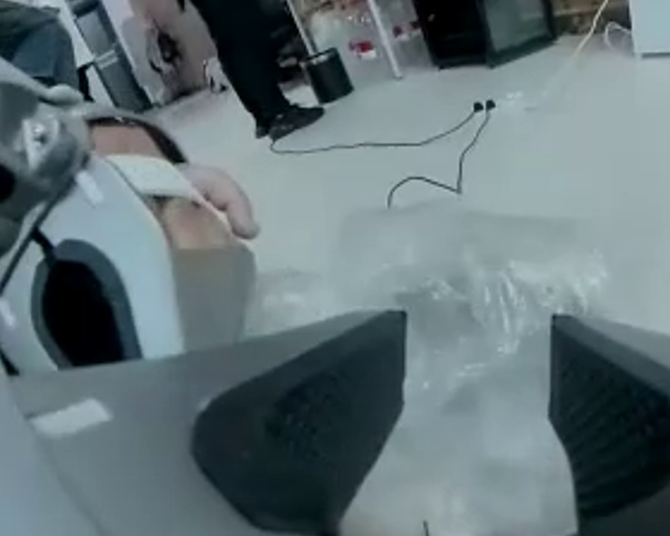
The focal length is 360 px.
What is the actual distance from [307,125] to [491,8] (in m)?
1.031

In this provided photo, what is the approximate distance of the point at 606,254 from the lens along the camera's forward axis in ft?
1.640

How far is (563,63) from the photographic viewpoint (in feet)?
3.352

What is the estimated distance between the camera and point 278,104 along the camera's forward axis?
1726mm

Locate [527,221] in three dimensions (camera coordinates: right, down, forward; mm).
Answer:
(370, -76, 642)

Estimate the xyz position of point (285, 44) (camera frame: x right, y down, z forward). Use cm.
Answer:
(-49.2, -167.3, 257.3)

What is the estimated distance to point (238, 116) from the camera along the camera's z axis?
261.0cm

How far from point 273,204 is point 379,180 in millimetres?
385

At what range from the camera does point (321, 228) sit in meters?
0.998

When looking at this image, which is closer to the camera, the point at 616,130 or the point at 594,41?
the point at 616,130

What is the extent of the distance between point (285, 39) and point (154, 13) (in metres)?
3.933

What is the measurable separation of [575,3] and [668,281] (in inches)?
59.45

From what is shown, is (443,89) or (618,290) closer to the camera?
(618,290)

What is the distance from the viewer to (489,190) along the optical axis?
0.763 m

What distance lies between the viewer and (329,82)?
1.809 m

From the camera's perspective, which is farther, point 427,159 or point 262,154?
point 262,154

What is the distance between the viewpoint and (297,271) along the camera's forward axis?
916 millimetres
